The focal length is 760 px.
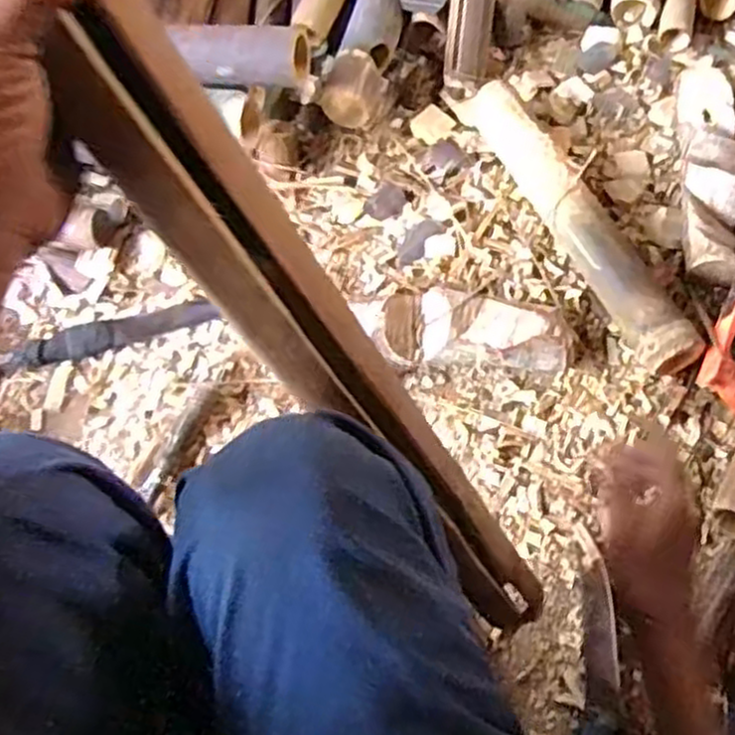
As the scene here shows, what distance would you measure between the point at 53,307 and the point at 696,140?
0.775 meters

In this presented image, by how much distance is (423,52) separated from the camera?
1.006 meters

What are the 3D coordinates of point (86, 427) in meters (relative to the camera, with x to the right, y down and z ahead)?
(-0.292, 0.062, 0.856)

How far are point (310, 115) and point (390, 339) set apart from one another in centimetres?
37.2

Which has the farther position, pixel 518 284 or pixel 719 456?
pixel 518 284

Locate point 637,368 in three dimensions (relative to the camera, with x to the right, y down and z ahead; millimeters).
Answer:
(295, 1, 795)

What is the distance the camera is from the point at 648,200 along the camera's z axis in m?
0.865

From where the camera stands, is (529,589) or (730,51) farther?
(730,51)

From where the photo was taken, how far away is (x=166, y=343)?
34.68 inches

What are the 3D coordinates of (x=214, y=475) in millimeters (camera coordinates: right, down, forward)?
(-68, 48, 360)

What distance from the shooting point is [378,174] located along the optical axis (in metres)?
0.945

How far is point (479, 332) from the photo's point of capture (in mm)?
779

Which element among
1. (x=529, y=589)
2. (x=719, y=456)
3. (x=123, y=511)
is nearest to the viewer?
(x=123, y=511)

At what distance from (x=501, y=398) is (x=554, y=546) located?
6.46 inches

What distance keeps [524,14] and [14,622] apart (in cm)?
97.8

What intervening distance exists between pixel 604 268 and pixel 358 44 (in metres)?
0.410

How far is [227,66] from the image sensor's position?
2.771ft

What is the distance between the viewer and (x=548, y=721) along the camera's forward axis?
2.219ft

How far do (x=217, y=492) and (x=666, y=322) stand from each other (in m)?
0.554

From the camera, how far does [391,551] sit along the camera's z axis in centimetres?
37.1

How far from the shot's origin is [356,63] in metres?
0.908

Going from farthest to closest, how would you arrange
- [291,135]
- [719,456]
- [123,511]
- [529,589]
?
1. [291,135]
2. [719,456]
3. [529,589]
4. [123,511]

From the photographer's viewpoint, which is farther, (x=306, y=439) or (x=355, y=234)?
(x=355, y=234)
